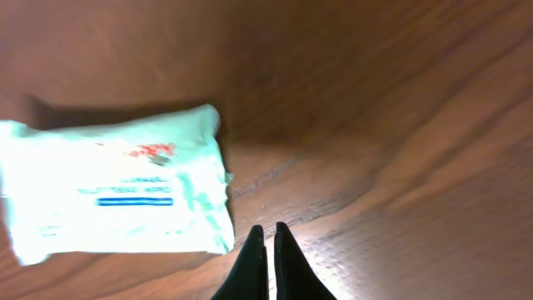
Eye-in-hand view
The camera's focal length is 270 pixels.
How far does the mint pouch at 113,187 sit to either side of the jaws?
8.0 centimeters left
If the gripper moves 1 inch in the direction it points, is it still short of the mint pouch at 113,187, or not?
Yes
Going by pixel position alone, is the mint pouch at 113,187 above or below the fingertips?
Above
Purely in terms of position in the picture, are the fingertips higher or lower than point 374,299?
Higher
